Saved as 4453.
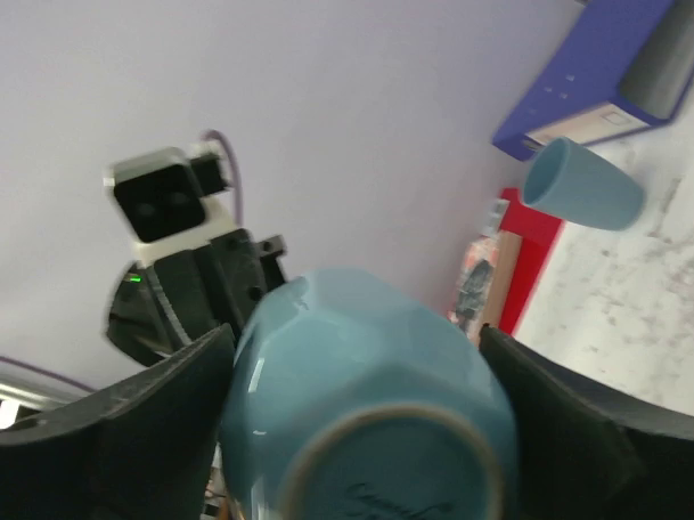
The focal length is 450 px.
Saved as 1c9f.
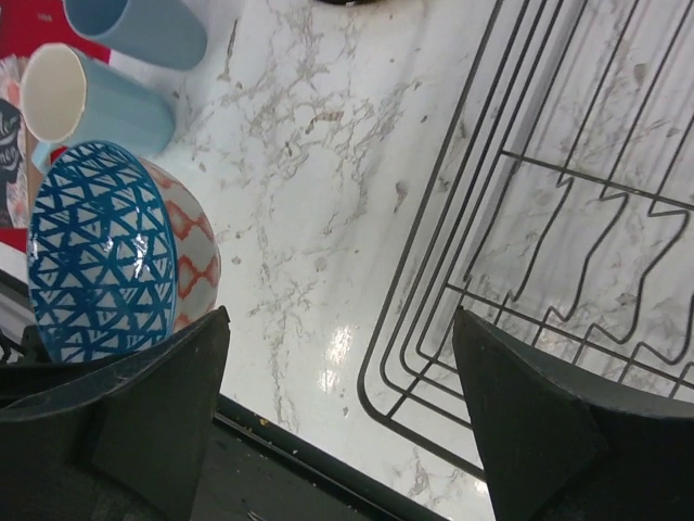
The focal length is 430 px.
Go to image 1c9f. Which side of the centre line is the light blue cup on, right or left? left
